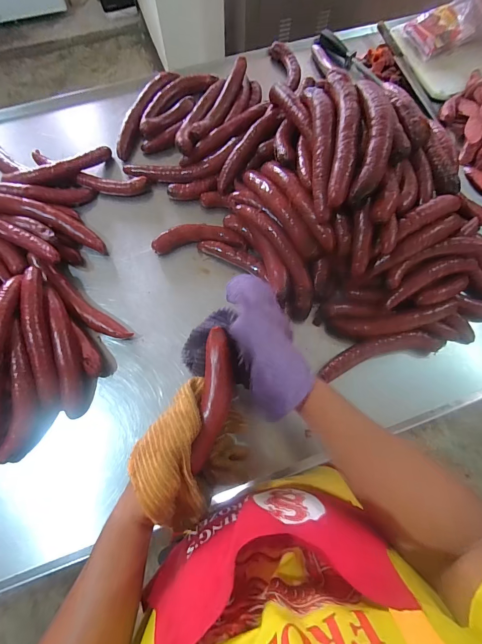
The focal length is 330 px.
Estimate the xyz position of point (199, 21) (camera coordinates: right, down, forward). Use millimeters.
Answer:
(-192, -1391, 1518)

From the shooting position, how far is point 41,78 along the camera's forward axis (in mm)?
1998

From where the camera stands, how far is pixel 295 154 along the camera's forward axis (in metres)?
0.65

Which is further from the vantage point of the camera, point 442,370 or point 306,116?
point 442,370

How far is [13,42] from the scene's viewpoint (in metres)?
2.00

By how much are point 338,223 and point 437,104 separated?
2.028 feet

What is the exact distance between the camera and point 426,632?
8.60 inches

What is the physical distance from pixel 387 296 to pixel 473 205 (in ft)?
1.08

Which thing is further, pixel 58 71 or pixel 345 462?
pixel 58 71

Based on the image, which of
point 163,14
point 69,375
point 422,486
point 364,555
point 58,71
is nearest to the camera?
point 364,555

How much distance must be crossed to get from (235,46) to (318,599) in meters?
2.16

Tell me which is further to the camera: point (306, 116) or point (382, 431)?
point (306, 116)

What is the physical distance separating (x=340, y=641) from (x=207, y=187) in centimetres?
79.6

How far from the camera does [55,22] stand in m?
2.02

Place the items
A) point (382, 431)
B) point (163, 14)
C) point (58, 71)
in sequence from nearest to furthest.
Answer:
point (382, 431), point (163, 14), point (58, 71)

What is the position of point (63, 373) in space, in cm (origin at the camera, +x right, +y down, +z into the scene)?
(-33.7, 9.7, 62.3)

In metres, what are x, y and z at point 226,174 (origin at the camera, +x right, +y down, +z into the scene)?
(-0.034, -0.340, 0.757)

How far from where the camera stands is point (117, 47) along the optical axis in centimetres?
202.9

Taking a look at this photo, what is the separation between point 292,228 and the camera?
661mm

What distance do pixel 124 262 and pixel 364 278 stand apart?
534 mm

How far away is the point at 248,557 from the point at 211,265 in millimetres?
565

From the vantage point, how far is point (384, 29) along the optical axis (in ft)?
3.12

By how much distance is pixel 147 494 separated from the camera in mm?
367
